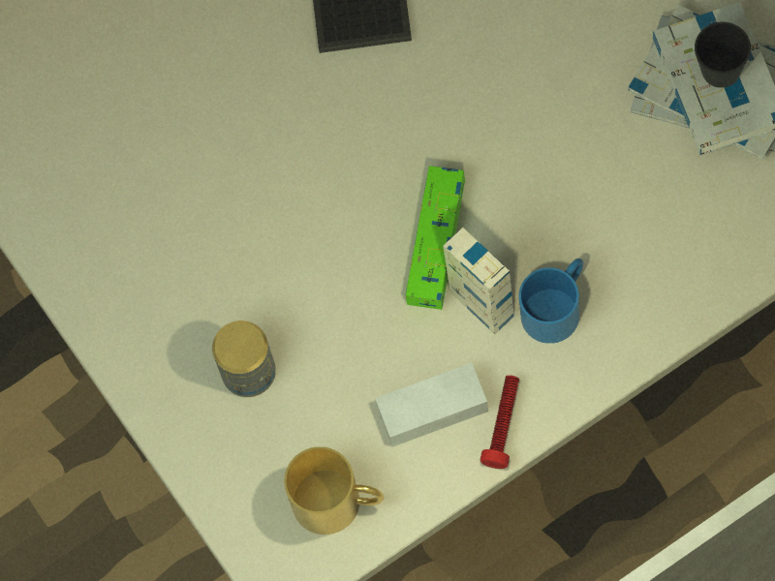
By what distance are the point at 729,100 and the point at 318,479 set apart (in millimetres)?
762

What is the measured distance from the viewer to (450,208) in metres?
4.38

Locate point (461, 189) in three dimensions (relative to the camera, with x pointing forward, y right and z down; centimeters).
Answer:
(440.1, 10.1, -13.8)

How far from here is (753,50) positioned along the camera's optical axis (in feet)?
14.49

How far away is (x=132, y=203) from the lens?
445.4 centimetres

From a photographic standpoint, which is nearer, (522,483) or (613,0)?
(613,0)

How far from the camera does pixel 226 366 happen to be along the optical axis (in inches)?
167.23

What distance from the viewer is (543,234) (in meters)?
4.40

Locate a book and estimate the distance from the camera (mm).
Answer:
[708, 103], 4395 mm

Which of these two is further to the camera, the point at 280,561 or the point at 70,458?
the point at 70,458

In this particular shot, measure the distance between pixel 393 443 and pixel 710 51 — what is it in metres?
0.69

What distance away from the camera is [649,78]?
4439 mm

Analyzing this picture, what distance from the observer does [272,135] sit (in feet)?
14.68

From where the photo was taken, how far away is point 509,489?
16.423ft

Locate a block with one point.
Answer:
(432, 405)

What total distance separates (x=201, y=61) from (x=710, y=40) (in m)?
0.71

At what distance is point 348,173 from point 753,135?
556 millimetres

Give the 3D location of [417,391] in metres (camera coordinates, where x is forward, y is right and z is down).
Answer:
(4.287, 0.039, 0.134)
